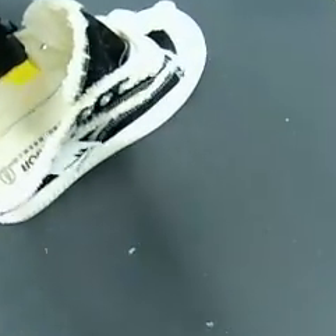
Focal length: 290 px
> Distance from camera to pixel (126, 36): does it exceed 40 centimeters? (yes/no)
No
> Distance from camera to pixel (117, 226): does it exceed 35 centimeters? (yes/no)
No
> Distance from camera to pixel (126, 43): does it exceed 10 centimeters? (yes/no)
Yes
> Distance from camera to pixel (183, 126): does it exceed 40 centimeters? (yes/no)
No
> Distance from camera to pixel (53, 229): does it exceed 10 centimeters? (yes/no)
Yes
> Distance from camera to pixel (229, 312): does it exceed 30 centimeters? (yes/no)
No
